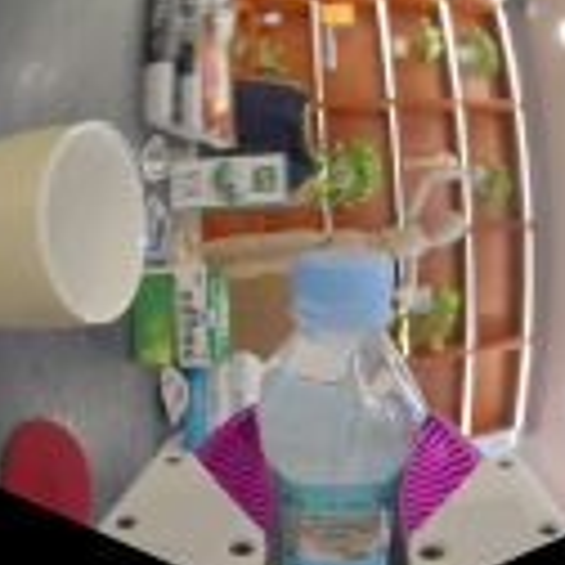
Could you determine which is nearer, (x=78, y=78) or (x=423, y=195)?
(x=78, y=78)

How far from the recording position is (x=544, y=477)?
213.6cm

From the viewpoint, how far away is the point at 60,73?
20.6cm

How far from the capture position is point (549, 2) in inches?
58.47

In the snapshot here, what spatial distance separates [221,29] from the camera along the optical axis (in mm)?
441

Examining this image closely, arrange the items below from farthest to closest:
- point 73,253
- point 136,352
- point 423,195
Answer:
point 423,195 → point 136,352 → point 73,253

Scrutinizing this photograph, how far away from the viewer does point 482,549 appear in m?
0.06

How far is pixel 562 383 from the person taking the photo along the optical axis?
200.3cm

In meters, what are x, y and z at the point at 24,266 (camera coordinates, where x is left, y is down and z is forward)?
(0.086, -0.002, 0.108)

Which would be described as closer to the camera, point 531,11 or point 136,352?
point 136,352

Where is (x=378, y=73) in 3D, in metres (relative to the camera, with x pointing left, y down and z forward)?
(-0.576, -1.302, 2.153)

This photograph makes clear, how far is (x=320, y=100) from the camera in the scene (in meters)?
2.22

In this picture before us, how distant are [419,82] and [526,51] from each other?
2.683 ft

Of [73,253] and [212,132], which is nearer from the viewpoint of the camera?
[73,253]

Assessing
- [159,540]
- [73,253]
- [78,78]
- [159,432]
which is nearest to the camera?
[159,540]

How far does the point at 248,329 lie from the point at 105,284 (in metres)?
0.91

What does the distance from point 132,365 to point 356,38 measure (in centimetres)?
248.6

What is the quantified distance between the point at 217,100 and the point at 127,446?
0.39 metres

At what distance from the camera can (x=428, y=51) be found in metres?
1.98

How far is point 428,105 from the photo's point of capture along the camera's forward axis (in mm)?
2086

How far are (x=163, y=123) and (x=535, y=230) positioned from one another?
243.1 cm

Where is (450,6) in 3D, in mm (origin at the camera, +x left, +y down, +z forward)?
(-1067, -1826, 1947)

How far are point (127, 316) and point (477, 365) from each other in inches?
100.55
